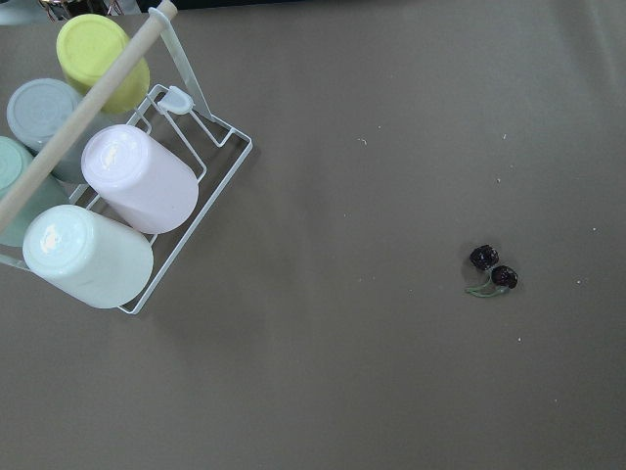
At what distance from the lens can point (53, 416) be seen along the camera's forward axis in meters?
0.453

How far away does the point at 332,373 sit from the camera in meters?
0.470

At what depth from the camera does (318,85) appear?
0.539 metres

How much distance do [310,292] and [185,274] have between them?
135 millimetres

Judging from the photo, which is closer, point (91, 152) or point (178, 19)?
point (91, 152)

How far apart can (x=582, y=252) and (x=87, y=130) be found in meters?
0.511

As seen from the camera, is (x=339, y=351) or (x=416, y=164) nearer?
(x=339, y=351)

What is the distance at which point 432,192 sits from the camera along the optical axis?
51.4 cm

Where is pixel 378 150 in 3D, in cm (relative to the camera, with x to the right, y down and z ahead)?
(7.4, -10.0, 52.3)

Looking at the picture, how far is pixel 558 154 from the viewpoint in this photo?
1.733 ft

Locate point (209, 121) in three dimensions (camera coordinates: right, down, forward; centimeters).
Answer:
(-11.9, -13.3, 52.4)

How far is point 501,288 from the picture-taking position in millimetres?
491

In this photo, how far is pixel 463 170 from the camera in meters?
0.521

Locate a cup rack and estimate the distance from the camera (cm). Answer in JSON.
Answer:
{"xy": [192, 226], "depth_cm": 49.5}

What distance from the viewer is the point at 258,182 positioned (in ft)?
1.678

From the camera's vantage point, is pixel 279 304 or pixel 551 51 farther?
pixel 551 51

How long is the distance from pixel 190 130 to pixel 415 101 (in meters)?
0.265

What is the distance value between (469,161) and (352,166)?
135 mm
